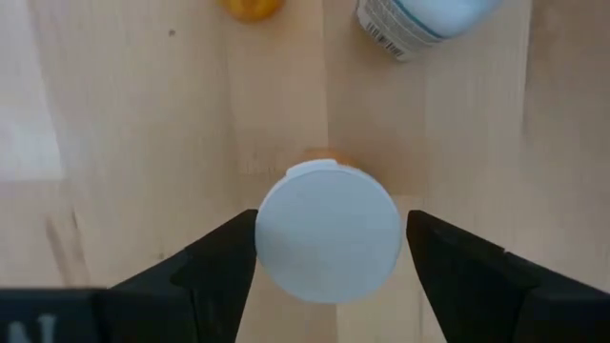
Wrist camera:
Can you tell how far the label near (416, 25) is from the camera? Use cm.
9.5 centimeters
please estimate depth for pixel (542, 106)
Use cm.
14.4 centimeters
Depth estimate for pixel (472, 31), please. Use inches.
5.4 inches
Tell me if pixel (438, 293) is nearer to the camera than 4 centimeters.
no
